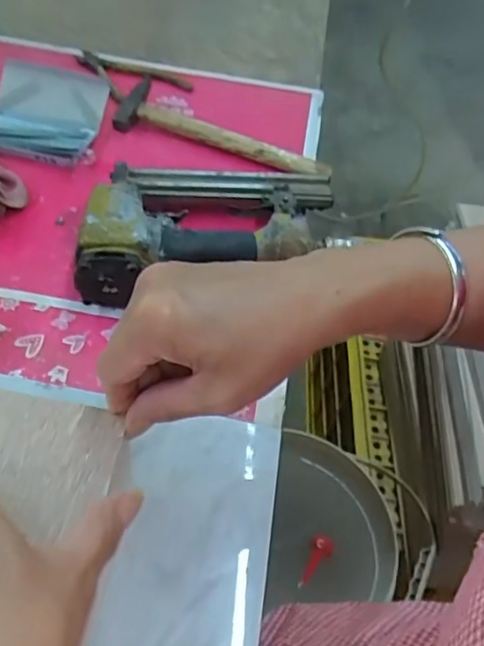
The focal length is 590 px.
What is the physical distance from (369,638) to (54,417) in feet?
0.858

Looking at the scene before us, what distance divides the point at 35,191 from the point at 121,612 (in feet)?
1.302

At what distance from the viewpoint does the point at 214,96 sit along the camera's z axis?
31.18 inches

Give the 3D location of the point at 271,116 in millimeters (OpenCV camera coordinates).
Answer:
(41, -288, 817)

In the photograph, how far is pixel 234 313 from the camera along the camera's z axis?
0.274m

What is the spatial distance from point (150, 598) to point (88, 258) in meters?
0.238

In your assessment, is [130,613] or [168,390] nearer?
[168,390]

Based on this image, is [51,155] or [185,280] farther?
[51,155]

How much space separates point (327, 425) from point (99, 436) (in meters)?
0.786

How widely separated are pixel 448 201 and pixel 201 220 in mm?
1414

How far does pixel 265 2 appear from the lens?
36.18 inches

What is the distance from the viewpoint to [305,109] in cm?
79.5

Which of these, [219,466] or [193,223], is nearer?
[219,466]

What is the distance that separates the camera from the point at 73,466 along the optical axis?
296mm

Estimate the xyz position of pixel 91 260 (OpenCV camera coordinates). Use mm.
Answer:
(-114, -48, 448)

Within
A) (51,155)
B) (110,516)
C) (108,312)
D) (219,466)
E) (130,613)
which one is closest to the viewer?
(110,516)

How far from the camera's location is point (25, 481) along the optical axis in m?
0.285

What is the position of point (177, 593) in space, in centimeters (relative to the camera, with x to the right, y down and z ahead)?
(-3.7, 15.5, 35.0)

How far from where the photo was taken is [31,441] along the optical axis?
29.9 cm

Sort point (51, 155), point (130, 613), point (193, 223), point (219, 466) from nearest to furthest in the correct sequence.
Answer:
point (130, 613)
point (219, 466)
point (193, 223)
point (51, 155)

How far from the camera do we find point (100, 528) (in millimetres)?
254

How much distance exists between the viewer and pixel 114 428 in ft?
1.032

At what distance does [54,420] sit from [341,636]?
25.3 cm
